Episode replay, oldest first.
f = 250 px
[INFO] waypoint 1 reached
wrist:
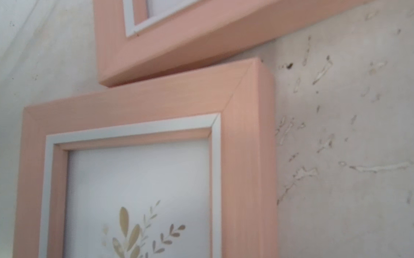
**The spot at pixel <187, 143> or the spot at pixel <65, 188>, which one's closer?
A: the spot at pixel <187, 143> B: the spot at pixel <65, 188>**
A

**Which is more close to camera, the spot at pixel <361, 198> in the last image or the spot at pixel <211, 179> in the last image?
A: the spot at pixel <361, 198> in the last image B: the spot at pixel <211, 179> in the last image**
A

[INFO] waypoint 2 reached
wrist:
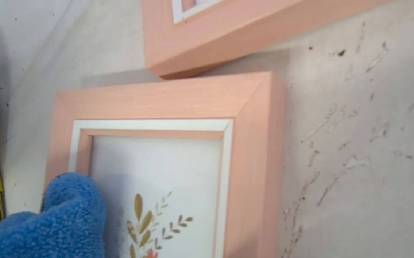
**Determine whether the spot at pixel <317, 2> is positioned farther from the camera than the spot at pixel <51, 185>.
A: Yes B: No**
B

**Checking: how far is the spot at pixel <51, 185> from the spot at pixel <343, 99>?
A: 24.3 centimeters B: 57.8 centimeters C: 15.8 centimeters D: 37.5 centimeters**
C

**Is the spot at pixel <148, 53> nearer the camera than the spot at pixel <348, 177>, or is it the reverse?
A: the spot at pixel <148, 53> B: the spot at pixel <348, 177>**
B

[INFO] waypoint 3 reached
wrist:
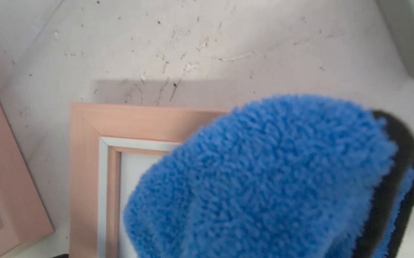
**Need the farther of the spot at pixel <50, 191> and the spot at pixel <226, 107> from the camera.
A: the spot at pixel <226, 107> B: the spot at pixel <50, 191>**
B

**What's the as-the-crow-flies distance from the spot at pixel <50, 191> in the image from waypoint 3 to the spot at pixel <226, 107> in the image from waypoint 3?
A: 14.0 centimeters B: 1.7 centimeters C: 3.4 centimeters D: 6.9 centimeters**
A

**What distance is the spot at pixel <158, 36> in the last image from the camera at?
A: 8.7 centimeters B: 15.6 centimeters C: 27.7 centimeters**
B

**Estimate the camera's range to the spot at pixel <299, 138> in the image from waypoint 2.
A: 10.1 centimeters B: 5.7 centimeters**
A

